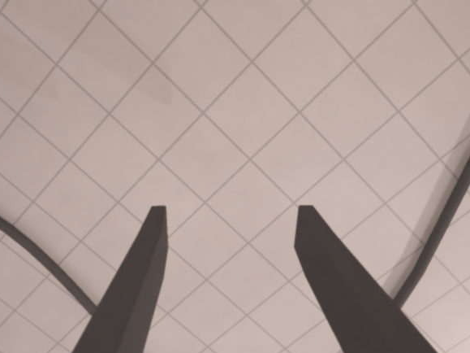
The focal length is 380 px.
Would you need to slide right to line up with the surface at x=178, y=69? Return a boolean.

False

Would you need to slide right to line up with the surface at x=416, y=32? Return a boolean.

True

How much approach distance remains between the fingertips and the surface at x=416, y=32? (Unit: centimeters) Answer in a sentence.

To be level with the surface at x=416, y=32, the gripper must still advance 8.5 cm.

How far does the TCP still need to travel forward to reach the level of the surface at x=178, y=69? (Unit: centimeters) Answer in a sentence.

To be level with the surface at x=178, y=69, the gripper must still advance 9.0 cm.

